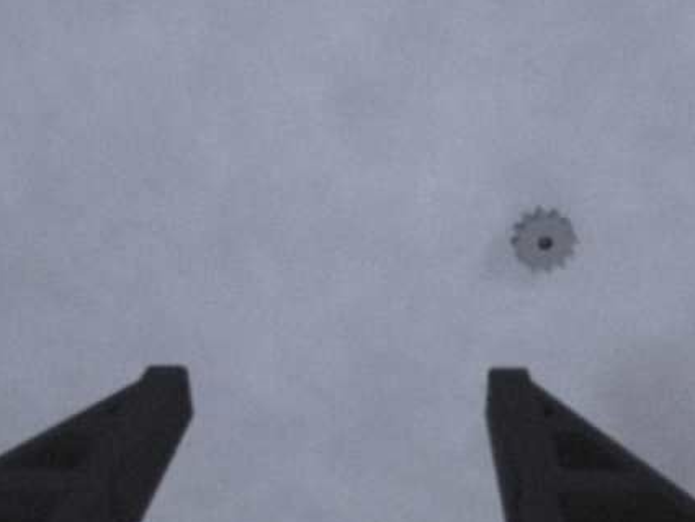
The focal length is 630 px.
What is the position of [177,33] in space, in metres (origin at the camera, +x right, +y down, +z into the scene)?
(-0.100, -0.135, 0.381)

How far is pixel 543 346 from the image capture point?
17.09 inches

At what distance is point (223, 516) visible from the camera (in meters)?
0.516

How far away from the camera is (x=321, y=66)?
37.9cm

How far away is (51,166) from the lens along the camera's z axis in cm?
42.1

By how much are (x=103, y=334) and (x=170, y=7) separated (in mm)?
228

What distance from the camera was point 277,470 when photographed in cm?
49.5

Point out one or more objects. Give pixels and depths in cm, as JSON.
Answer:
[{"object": "gear", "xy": [547, 249], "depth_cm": 39.4}]

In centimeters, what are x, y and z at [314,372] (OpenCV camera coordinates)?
(-2.2, 7.9, 46.0)

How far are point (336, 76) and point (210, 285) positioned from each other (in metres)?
0.166

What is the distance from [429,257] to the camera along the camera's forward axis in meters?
0.418

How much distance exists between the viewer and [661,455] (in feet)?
1.503

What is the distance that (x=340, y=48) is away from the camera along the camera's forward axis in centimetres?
37.4
